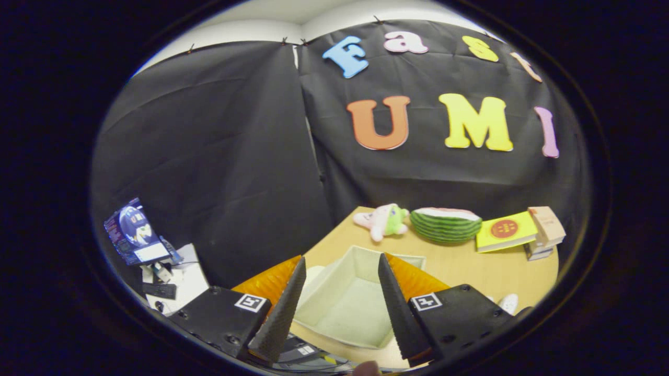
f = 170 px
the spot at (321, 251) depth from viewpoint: 650 mm
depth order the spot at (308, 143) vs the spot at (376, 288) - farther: The spot at (308, 143)
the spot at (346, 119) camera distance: 785 mm
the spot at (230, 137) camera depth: 600 mm
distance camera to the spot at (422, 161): 677 mm
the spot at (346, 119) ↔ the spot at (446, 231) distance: 734 mm
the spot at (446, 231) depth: 485 mm
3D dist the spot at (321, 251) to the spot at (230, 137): 699 mm
